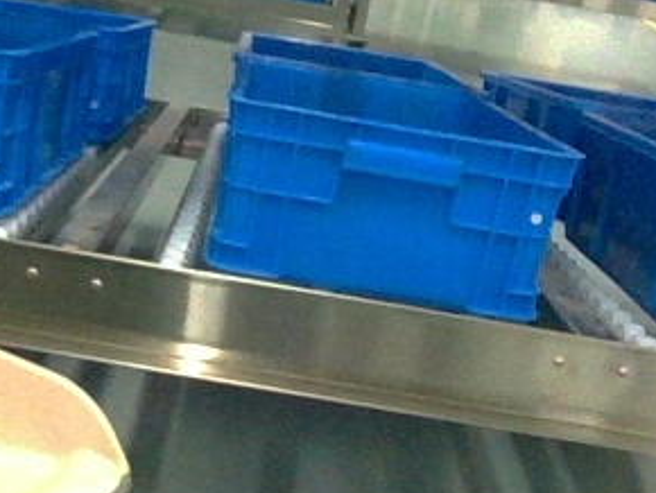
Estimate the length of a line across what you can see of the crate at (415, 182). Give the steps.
Actual span ≈ 29.0 cm
Endpoints: (228, 148), (555, 208)
Span in the image = sqrt((555 - 228)^2 + (208 - 148)^2) = 332 px
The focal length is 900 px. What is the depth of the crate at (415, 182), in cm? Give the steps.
Depth = focal length * actual span / span in the image = 900 * 29.0 / 332 = 78.6 cm
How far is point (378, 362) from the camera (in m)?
0.774
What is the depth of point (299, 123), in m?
0.760
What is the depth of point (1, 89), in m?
0.828
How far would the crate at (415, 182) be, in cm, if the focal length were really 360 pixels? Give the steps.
Depth = focal length * actual span / span in the image = 360 * 29.0 / 332 = 31.4 cm
